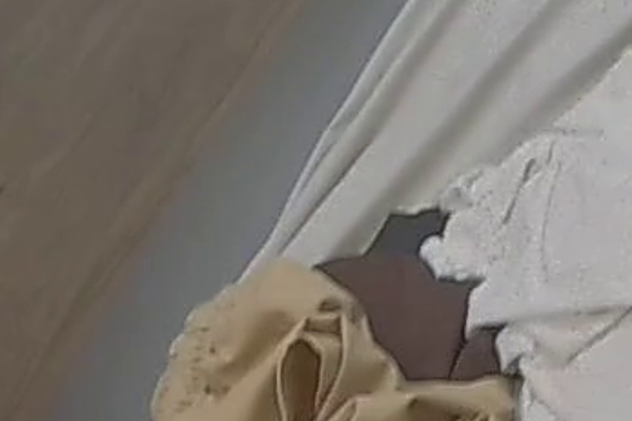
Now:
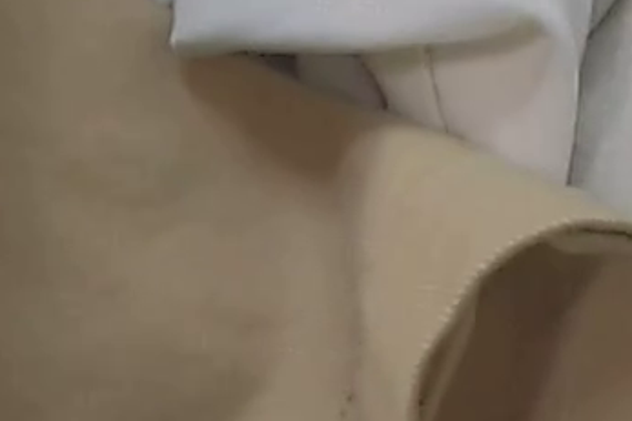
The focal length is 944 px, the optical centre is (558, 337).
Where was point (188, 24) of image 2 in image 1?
out of view
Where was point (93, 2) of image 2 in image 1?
out of view
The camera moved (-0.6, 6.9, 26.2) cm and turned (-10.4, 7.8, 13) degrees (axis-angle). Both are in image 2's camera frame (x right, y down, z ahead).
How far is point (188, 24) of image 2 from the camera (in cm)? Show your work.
Match in image 1: out of view, so can't triangulate
Depth by eye ≈ 10.4 cm
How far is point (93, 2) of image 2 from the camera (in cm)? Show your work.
Match in image 1: out of view, so can't triangulate
Depth by eye ≈ 10.3 cm
